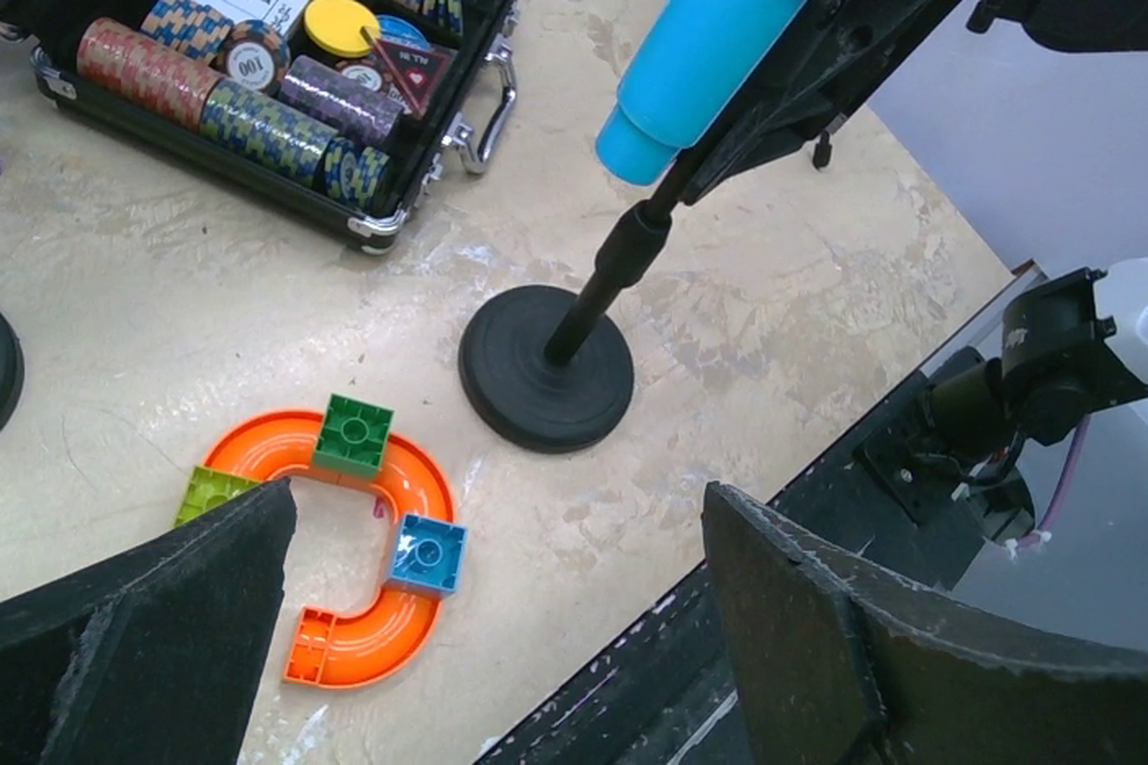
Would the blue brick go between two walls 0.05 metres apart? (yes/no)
yes
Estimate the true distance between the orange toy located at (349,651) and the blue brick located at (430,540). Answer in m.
0.061 metres
